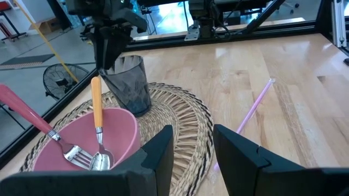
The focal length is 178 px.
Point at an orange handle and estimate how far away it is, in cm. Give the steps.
Location: (97, 109)
Endpoints: (95, 77), (99, 128)
Apparent size = sqrt((99 - 95)^2 + (128 - 77)^2) = 51 px
Physical size ≈ 9.4 cm
Distance = focal length * physical size / apparent size = 178 * 9.4 / 51 = 32.8 cm
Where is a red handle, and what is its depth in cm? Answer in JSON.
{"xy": [27, 111], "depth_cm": 26.1}
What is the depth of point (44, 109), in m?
2.123
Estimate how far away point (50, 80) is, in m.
1.705
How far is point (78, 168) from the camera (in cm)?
29.0
